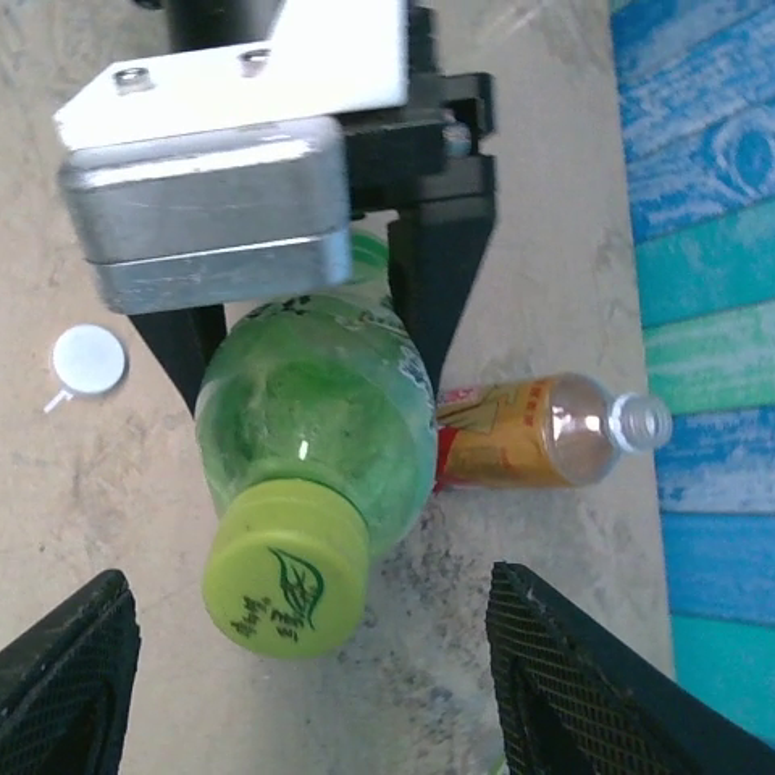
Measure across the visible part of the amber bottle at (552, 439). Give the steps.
Physical size ≈ 6.1 cm
Opposite edges: (550, 377), (554, 487)
Size in pixels = √((554 − 550)² + (487 − 377)²) = 110 px
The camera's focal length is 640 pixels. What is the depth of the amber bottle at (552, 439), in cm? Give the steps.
Distance = focal length × physical size ÷ size in pixels = 640 × 6.1 ÷ 110 = 35.5 cm
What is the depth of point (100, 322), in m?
0.365
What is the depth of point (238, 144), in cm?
8.6
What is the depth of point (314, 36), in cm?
8.7
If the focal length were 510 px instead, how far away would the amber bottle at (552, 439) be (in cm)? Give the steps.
Distance = focal length × physical size ÷ size in pixels = 510 × 6.1 ÷ 110 = 28.3 cm
